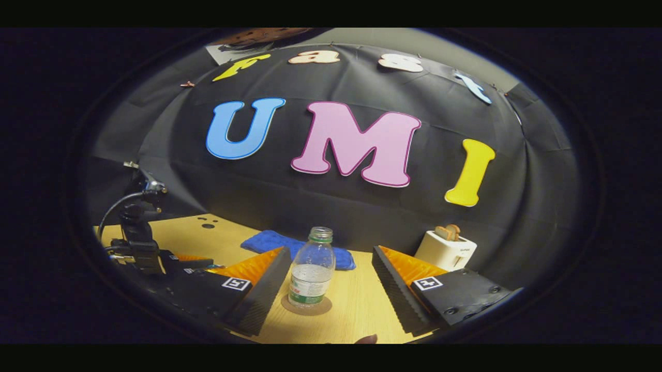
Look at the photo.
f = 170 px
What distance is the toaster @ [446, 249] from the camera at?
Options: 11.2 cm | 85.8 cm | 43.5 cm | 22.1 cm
43.5 cm

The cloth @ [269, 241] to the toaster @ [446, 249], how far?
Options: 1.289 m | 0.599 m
0.599 m

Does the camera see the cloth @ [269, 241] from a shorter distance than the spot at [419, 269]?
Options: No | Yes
No

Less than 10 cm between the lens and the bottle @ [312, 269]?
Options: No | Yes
No

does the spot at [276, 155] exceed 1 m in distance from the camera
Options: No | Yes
No

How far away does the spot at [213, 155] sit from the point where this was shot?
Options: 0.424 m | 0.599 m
0.599 m

